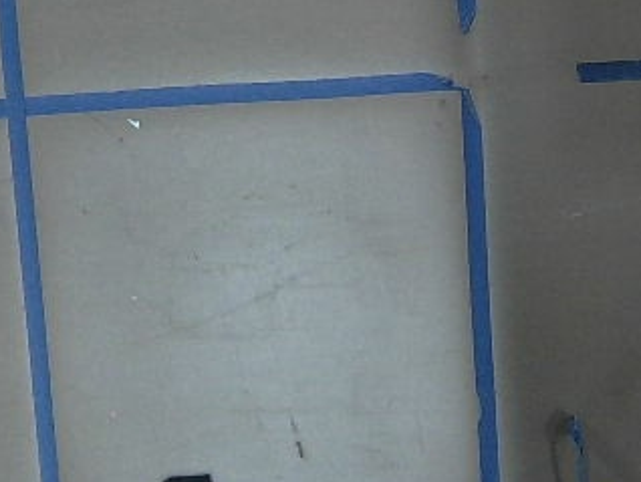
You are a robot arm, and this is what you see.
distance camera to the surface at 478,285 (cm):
49.5
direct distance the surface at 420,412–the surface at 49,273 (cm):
21.3
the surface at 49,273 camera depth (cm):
52.7
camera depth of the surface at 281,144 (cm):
49.7
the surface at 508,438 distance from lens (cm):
50.7
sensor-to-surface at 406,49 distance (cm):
47.9
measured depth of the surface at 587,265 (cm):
48.5
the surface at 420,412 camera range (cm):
51.1
